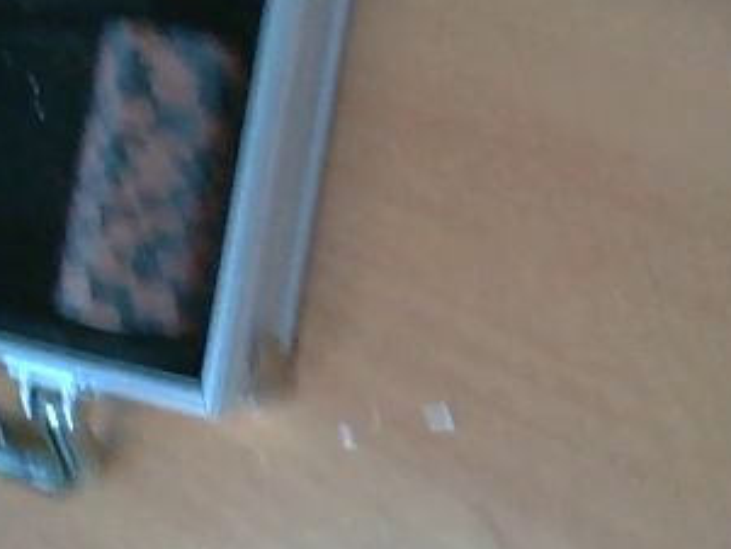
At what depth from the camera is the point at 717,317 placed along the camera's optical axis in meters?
0.202

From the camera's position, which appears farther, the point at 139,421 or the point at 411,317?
the point at 139,421

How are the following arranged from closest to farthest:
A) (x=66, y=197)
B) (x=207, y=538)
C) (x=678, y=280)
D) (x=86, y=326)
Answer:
1. (x=678, y=280)
2. (x=86, y=326)
3. (x=207, y=538)
4. (x=66, y=197)

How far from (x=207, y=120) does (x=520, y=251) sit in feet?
0.259

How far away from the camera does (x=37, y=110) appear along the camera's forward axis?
0.285 m

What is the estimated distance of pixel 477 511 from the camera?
0.222 m

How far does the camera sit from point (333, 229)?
0.798 feet

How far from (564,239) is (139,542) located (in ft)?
0.472

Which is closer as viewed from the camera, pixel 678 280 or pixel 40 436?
pixel 678 280

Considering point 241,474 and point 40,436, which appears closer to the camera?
point 241,474

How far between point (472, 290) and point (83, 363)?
0.313 feet

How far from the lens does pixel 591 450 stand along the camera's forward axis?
8.35 inches

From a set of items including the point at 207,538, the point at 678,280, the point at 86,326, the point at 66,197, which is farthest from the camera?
the point at 66,197

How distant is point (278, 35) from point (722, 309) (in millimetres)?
115

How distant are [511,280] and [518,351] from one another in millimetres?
16

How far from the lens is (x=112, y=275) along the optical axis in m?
0.220

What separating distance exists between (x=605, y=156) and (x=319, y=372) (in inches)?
3.47

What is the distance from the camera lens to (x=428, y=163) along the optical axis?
0.233 m

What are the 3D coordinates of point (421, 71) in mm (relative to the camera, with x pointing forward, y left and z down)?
(235, -14, -50)

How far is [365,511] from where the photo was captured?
0.771ft

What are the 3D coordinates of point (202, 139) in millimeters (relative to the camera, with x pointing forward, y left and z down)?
(220, 38, -32)

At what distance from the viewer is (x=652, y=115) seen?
0.689 ft

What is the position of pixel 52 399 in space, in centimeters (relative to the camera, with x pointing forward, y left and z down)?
(24.5, 8.1, 3.2)
